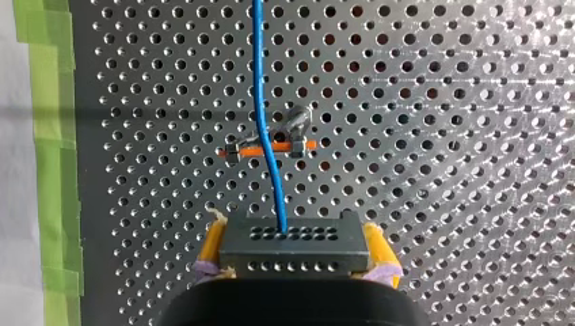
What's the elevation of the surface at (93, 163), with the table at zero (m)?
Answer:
0.000m.
